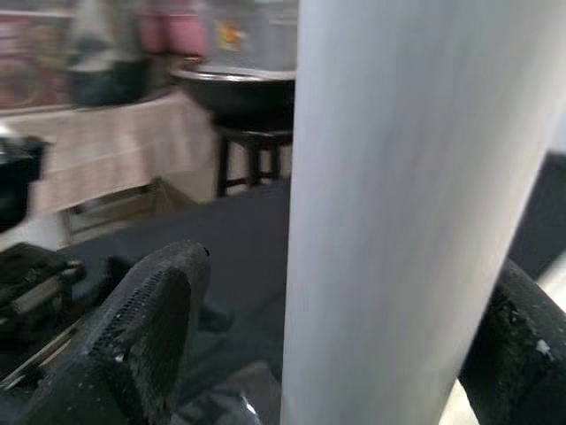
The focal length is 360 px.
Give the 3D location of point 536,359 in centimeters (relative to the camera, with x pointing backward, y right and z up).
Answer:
(-5.9, 4.2, -2.5)

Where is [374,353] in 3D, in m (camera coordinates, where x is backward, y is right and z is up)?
(-0.059, 0.015, -0.024)

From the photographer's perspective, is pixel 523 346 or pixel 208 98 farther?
pixel 208 98

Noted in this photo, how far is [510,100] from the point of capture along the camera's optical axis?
0.042 m

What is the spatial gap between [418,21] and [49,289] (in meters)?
0.172

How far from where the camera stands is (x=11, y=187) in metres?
0.157

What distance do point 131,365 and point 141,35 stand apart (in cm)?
97.9

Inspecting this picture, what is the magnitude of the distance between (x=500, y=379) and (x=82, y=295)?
19.4 centimetres

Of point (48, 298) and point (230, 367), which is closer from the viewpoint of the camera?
point (48, 298)

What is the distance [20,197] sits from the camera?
6.36 inches

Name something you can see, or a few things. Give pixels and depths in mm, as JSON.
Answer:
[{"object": "leg", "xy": [416, 203], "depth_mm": 47}]

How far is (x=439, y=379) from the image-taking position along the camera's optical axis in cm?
6.5

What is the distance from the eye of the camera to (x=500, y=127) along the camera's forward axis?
4.3cm

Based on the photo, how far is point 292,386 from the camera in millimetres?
70

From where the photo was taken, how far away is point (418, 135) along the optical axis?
43mm

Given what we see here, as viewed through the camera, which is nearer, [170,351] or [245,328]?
[170,351]

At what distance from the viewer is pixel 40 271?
0.151 m

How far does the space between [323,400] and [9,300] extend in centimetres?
13.7
